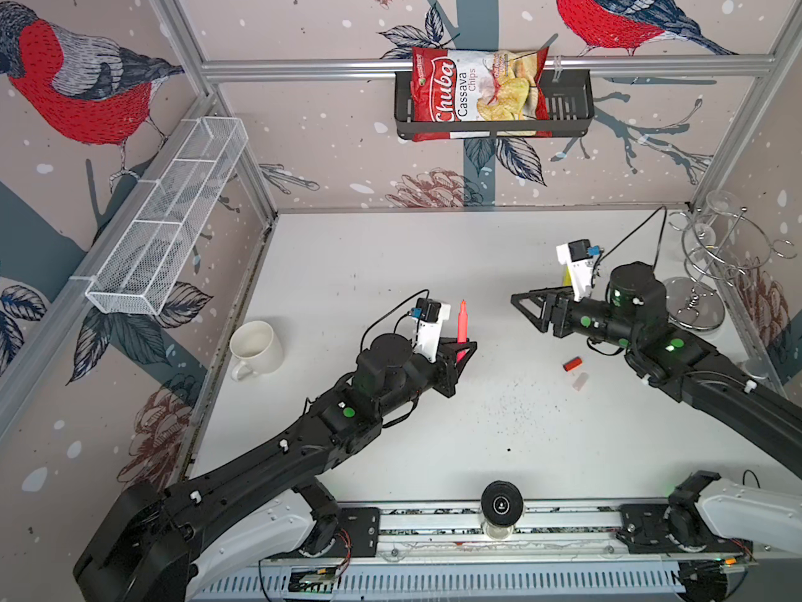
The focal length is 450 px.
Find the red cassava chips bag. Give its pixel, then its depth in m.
(449, 84), 0.891 m
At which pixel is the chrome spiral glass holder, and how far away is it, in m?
(715, 244), 0.982 m
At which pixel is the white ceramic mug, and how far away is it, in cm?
(258, 348), 87.4 cm
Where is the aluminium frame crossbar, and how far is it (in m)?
(211, 68), 0.937 m
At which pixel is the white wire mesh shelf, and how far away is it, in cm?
(141, 268), 71.7 cm
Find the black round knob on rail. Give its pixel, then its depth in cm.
(501, 502), 67.2 cm
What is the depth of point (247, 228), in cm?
118.4
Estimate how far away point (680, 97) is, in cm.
103.3
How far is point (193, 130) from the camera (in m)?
0.888
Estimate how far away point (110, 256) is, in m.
0.675
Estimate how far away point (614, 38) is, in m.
0.933
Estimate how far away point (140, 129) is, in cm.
80.8
